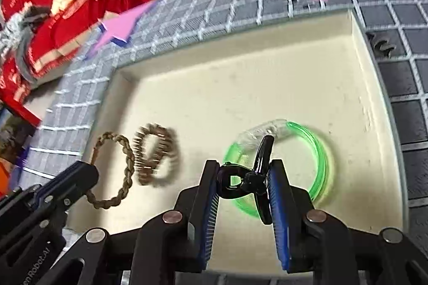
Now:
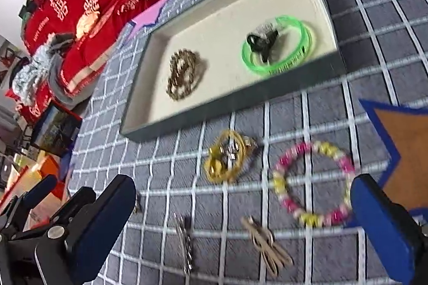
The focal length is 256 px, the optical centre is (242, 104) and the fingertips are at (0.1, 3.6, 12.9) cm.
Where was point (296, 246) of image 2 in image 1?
out of view
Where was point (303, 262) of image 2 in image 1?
out of view
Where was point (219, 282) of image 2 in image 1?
out of view
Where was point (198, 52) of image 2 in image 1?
[174, 130]
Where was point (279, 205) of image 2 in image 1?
out of view
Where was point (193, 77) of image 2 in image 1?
[163, 176]
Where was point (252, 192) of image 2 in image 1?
out of view
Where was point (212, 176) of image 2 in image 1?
out of view
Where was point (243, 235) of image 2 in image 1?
out of view
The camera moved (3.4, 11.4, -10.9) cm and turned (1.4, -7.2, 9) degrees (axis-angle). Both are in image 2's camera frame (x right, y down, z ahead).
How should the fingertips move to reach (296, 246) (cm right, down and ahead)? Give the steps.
In image 1: out of view, so can't triangulate
Depth by eye ≈ 16.8 cm
Right of the camera ≈ 4.0 cm
Down from the camera ≈ 10.6 cm
From the fingertips = (right, down, depth) − fingertips = (4.0, 10.6, 16.8) − (0.1, 3.6, 12.9) = (3.9, 7.0, 3.9) cm
Would closing now pinch that exact spot? no
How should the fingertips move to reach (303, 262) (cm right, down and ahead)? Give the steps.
In image 1: out of view, so can't triangulate
Depth by eye ≈ 15.8 cm
Right of the camera ≈ 4.5 cm
Down from the camera ≈ 11.5 cm
From the fingertips = (right, down, depth) − fingertips = (4.5, 11.5, 15.8) − (0.1, 3.6, 12.9) = (4.4, 7.9, 2.9) cm
Would closing now pinch that exact spot? no
